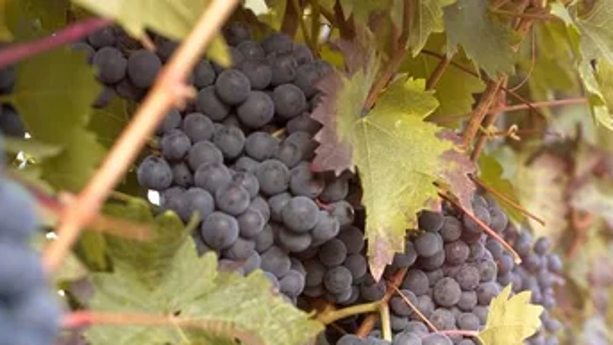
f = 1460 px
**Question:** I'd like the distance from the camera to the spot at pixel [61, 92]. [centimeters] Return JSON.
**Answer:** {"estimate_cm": 60.3}

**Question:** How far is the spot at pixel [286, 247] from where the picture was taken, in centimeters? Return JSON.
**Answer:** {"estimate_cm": 73.4}

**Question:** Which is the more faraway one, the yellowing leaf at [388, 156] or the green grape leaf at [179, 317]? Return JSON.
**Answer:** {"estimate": "yellowing leaf"}

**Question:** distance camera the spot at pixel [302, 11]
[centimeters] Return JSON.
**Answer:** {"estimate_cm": 80.5}

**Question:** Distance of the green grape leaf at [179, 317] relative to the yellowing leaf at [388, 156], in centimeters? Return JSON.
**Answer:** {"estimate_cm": 16.6}

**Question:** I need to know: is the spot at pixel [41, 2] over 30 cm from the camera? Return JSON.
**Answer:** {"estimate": true}

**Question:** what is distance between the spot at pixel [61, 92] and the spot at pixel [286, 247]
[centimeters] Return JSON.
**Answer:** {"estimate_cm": 16.4}

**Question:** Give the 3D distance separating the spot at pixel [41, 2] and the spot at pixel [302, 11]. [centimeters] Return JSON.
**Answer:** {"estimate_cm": 14.9}

